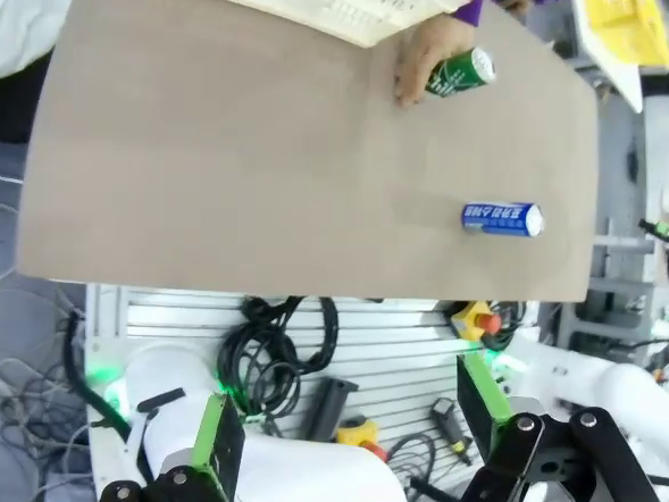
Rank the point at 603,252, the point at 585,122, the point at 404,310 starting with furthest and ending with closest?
the point at 603,252 > the point at 585,122 > the point at 404,310

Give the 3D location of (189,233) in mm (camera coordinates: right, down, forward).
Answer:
(-161, -20, 435)

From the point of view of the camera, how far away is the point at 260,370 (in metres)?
0.598

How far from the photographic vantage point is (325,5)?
0.432 m

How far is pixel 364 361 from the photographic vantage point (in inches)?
29.15

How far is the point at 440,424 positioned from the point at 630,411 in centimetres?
42.0

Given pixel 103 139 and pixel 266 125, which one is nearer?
pixel 103 139

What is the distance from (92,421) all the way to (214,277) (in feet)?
0.971

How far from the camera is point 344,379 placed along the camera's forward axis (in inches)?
28.43

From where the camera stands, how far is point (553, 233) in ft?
2.710

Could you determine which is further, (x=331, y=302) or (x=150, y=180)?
(x=331, y=302)

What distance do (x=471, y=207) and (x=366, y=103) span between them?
248mm

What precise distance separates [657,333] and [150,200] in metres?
2.517

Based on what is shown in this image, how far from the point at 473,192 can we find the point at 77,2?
0.643 m

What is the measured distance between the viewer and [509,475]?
76mm

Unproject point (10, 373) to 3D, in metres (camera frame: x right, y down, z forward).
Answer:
(-1.065, 0.388, 1.006)

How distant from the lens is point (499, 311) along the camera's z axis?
92.0cm

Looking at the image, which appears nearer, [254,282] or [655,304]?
[254,282]

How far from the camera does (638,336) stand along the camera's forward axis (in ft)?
6.227

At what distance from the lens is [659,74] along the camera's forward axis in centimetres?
289.2

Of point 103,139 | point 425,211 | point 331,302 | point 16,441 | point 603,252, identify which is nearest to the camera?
point 103,139

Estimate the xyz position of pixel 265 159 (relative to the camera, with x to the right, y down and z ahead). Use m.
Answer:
(-0.082, -0.109, 0.473)

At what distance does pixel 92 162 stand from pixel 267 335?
35.6 centimetres
